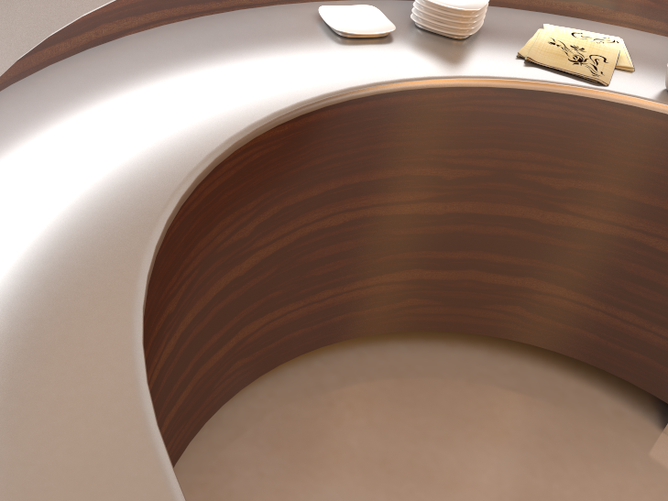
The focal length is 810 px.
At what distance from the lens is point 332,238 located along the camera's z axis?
181cm

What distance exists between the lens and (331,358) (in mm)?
2139

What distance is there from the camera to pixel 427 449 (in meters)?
1.95

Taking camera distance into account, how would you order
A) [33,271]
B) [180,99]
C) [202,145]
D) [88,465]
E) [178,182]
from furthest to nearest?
[180,99]
[202,145]
[178,182]
[33,271]
[88,465]

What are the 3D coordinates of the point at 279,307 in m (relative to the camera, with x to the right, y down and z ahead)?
(-0.12, 0.13, 1.82)

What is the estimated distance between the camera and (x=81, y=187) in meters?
1.18

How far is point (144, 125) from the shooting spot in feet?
4.42

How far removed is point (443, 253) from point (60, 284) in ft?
3.77

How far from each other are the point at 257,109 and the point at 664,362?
4.03 feet

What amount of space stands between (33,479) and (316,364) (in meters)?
1.35

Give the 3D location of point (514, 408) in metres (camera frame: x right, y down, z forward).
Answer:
(0.46, 0.40, 2.10)

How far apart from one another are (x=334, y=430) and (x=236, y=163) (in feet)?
2.65

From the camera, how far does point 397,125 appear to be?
170cm

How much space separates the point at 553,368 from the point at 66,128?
149 centimetres

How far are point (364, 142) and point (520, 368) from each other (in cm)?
88

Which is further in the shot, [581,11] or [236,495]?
[581,11]

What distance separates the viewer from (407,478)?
6.14 ft

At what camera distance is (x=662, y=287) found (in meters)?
1.94

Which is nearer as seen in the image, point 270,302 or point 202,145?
point 202,145

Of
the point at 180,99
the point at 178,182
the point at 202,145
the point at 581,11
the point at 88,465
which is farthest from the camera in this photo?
the point at 581,11

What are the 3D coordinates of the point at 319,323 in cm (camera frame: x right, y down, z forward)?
(-4, 18, 197)

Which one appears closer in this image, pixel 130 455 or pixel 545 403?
pixel 130 455

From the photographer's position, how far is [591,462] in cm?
200
